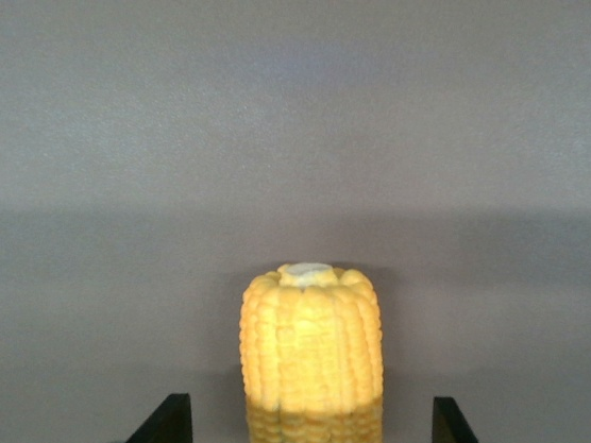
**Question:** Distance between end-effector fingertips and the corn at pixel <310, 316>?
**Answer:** Around 5.4 cm.

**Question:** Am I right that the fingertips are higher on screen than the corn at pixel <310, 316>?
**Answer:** No.

